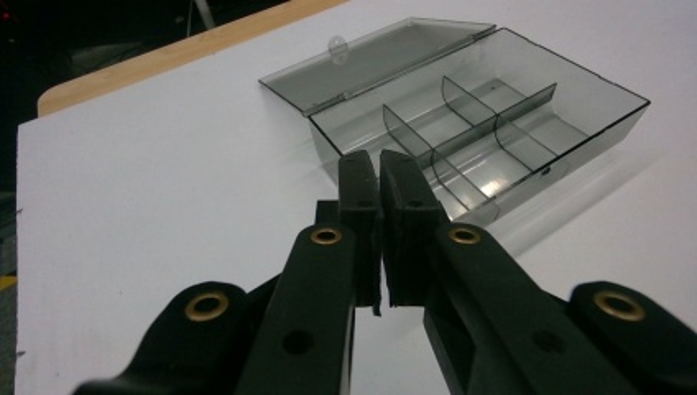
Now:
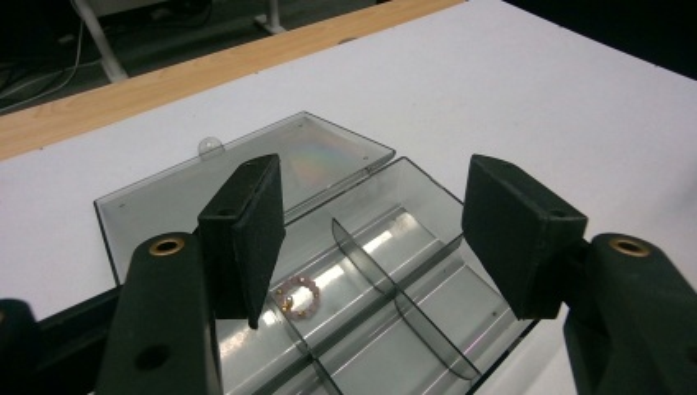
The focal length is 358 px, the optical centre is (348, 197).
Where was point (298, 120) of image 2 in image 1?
[406, 24]
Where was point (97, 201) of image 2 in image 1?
[261, 80]
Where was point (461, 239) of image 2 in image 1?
[553, 89]
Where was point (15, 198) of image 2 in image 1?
[204, 82]
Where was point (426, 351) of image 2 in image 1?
[522, 168]
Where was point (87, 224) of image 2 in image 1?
[255, 96]
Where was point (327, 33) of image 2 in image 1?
out of view
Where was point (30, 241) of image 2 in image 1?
[220, 105]
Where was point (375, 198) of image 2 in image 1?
[477, 68]
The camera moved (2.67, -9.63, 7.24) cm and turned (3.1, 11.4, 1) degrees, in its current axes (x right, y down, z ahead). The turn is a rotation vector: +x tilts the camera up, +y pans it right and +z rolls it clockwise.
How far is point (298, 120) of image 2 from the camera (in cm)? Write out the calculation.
Match in image 1: (406, 24)
Lens distortion: small
Without the rotation = (406, 24) rotated by (-3.1, -11.4, -1) degrees = (331, 49)
Parallax in y = 49 - 120 = -71 px
Pixels from centre = 49 - 197 = -148 px
Depth = (focal length · move down - pixels from centre · move ahead) / parallax = (358 · (-9.63) - (-148) · 7.24) / (-71) = (-3447.54 - (-1071.52)) / (-71) = -2376.02 / (-71) = 33.5 cm
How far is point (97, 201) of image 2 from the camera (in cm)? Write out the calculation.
Match in image 1: (261, 80)
Lens distortion: small
Without the rotation = (261, 80) rotated by (-3.1, -11.4, -1) degrees = (181, 96)
Parallax in y = 96 - 201 = -105 px
Pixels from centre = 96 - 197 = -101 px
Depth = (focal length · move down - pixels from centre · move ahead) / parallax = (358 · (-9.63) - (-101) · 7.24) / (-105) = (-3447.54 - (-731.24)) / (-105) = -2716.3 / (-105) = 25.9 cm
